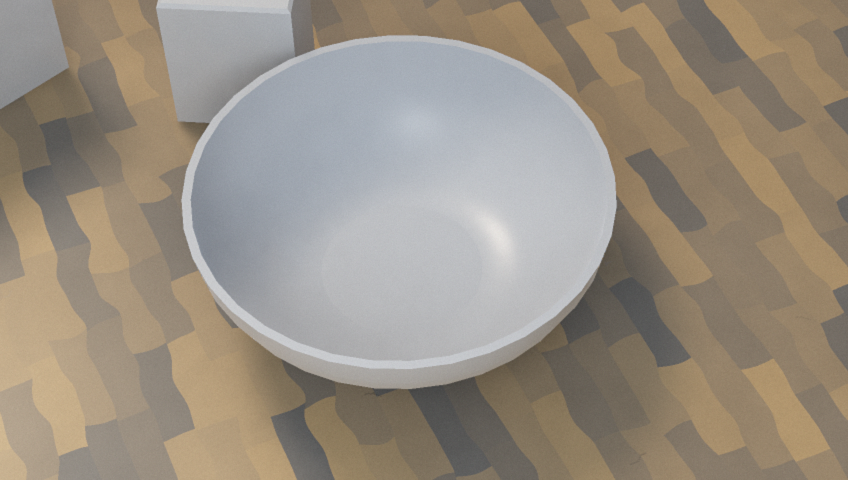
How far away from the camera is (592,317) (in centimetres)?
57.2

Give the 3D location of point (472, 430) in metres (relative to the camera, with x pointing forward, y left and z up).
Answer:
(0.544, -0.016, -0.063)

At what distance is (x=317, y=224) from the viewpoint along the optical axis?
0.59 meters

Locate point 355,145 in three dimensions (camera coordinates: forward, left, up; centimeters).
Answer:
(60.4, 2.5, 3.5)

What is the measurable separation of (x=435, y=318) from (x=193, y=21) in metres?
0.14

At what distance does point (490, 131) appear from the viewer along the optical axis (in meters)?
0.60

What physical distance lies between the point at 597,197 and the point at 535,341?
0.07 m

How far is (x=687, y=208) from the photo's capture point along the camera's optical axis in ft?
1.98

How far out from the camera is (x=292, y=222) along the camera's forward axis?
59.0 centimetres

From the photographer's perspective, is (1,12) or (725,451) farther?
(1,12)

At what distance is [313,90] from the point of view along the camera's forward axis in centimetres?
59.4

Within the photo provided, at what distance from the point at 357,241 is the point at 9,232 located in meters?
0.13

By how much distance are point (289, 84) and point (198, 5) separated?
4.2cm

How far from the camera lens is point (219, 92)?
615 mm

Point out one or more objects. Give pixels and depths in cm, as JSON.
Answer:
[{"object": "block", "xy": [227, 47], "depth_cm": 59.6}]

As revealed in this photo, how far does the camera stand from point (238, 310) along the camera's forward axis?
51.7 cm

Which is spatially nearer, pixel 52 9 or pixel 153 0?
pixel 52 9

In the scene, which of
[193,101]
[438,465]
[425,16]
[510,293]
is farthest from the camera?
[425,16]
